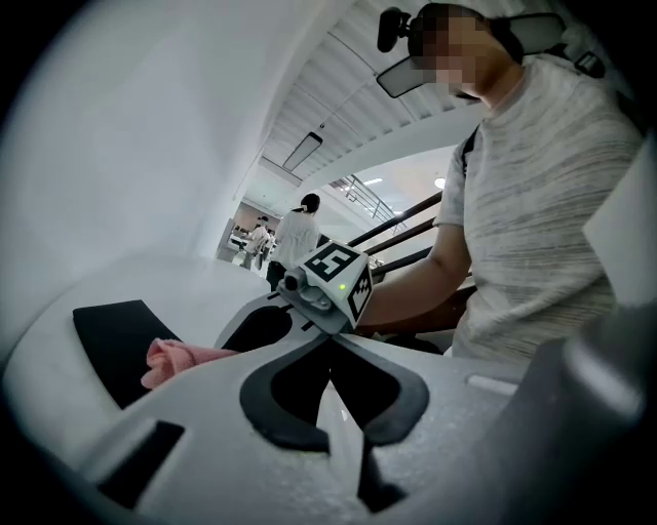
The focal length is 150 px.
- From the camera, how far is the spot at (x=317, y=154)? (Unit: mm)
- Around 2428 millimetres.
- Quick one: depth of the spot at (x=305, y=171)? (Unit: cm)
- About 325.9 centimetres from the camera.
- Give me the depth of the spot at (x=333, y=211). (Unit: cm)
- The camera is 470.0 centimetres from the spot at (x=333, y=211).
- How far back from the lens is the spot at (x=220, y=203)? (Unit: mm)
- It's about 1522 millimetres away.
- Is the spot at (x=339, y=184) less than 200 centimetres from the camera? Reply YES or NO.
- NO
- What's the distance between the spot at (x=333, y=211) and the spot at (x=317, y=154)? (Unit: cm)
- About 232.3 centimetres, straight-line.
